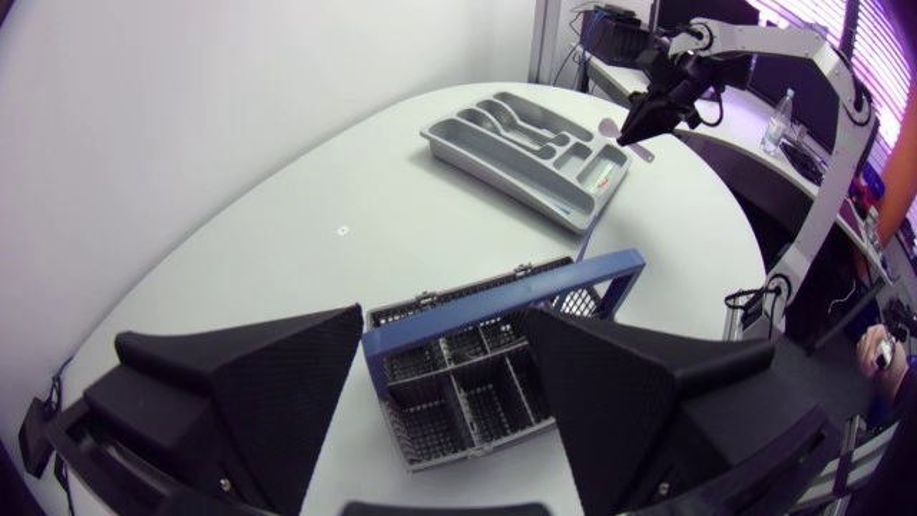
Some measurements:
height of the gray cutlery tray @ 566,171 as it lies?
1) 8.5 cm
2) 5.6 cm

2

